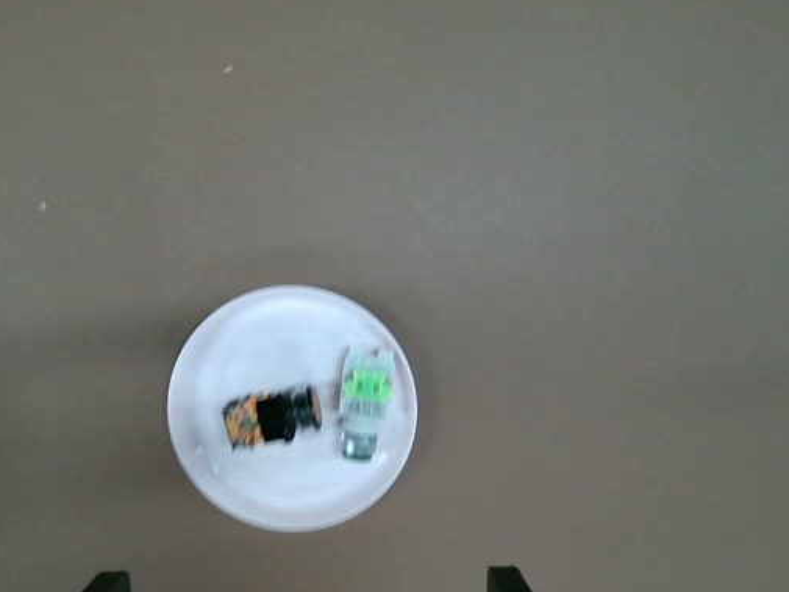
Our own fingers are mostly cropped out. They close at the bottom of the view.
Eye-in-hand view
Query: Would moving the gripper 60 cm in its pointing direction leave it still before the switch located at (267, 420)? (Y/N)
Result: N
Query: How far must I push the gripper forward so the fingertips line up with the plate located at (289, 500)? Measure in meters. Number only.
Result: 0.299
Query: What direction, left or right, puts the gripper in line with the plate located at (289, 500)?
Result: left
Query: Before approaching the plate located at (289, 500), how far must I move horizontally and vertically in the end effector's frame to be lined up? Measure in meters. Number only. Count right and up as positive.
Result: [-0.032, -0.085]
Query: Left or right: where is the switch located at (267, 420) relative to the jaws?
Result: left
